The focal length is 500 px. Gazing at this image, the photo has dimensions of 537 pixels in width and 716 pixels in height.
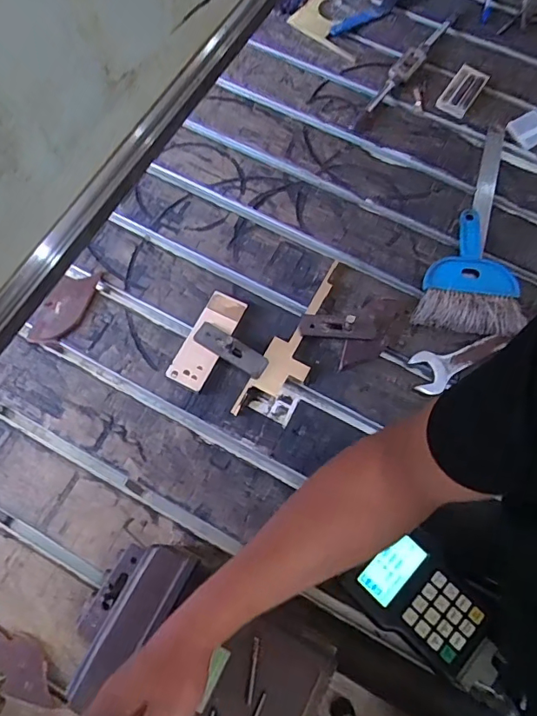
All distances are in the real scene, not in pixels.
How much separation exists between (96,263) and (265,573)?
0.466 m

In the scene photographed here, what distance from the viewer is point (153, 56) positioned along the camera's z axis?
321mm

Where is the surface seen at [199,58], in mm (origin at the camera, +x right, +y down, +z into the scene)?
(-52, -227, 375)

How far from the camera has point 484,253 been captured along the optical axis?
687 mm

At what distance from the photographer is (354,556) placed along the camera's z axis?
1.333 feet

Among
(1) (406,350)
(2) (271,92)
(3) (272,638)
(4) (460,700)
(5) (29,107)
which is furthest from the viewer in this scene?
(2) (271,92)

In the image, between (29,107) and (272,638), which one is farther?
(272,638)

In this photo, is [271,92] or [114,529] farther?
[271,92]

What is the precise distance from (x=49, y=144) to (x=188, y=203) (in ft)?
1.477

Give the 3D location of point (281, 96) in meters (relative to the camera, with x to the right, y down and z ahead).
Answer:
(0.021, -0.411, 0.779)

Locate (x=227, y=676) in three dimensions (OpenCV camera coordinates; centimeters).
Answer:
(-3.5, 27.4, 42.6)

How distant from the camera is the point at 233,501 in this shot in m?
0.570

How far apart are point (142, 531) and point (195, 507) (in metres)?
0.065

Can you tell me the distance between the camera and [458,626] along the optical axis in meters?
0.501

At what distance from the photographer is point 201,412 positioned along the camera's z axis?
2.003ft

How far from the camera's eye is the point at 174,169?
724 mm

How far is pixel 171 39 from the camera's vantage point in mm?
335

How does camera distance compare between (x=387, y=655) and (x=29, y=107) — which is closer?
(x=29, y=107)

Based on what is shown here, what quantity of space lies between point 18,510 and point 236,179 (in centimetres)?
51.8

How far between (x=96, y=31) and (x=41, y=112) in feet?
0.178

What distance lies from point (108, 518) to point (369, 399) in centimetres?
33.8

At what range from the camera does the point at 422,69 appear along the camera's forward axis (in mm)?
817

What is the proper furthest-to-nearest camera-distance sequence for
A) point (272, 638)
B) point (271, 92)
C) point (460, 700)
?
point (271, 92), point (460, 700), point (272, 638)
